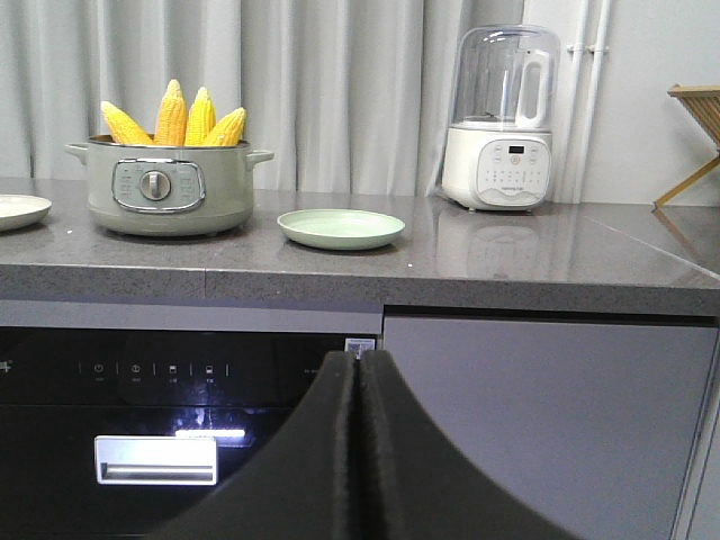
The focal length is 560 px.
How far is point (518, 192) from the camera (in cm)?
113.2
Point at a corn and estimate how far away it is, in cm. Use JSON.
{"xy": [178, 117], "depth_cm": 93.2}
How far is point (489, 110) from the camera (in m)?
1.19
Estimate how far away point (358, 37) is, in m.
1.24
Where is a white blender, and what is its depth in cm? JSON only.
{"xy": [498, 124], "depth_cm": 113.7}
